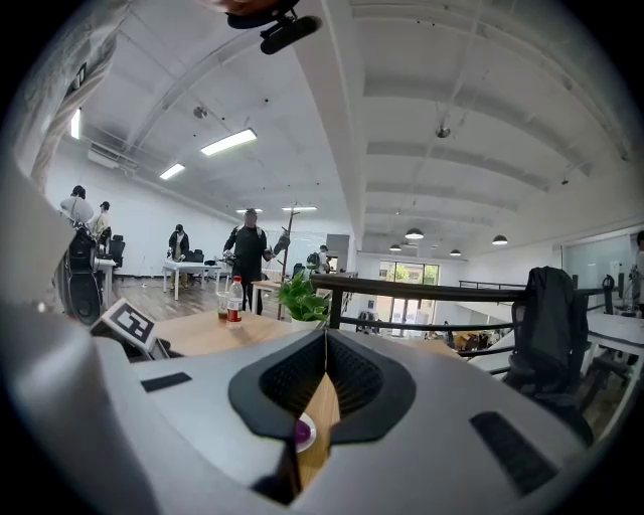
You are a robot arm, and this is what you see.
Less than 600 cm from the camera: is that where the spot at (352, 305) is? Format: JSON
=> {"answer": true}
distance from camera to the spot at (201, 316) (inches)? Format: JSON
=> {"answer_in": 21.7}
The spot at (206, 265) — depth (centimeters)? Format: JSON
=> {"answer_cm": 311.7}
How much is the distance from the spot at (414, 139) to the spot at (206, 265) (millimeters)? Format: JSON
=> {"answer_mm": 5205}
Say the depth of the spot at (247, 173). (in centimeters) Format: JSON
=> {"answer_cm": 382.9}
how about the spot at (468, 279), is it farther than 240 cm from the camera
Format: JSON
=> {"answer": true}
